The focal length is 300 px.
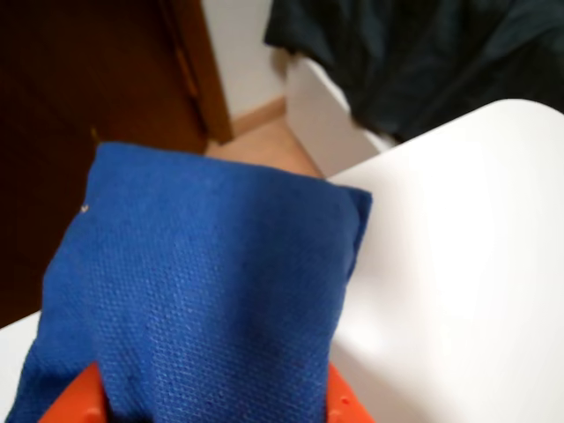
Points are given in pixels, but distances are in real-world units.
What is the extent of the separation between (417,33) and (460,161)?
286mm

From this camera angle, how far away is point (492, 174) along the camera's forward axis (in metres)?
0.109

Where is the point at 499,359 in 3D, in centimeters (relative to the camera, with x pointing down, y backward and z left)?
(4.2, -8.9, -6.4)

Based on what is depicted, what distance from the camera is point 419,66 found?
1.098 ft

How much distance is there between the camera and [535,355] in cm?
8.9

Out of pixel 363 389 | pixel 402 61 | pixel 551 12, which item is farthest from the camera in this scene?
pixel 402 61

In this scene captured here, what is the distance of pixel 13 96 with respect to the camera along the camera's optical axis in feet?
1.120

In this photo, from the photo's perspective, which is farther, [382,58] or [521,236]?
[382,58]

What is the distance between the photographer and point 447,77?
0.319 meters

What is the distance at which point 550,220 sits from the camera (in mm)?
103

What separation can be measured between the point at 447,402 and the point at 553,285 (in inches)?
2.02

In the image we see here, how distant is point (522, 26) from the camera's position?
0.818 feet

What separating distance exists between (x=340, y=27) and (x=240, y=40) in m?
0.232

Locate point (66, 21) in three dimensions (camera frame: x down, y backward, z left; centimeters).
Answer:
(-23.7, -36.6, 26.0)

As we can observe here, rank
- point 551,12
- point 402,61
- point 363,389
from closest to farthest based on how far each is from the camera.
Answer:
1. point 363,389
2. point 551,12
3. point 402,61

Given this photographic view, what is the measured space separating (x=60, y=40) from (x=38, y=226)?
251mm

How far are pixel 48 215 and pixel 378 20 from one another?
1.684 feet

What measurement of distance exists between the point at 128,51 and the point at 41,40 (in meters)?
0.136

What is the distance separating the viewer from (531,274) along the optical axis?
0.319 ft

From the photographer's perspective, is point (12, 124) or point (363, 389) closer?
point (363, 389)

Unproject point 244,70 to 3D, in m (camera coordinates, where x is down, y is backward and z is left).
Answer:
(-0.299, -0.626, 0.073)

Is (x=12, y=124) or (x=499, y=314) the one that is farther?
(x=12, y=124)

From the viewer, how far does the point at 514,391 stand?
86mm
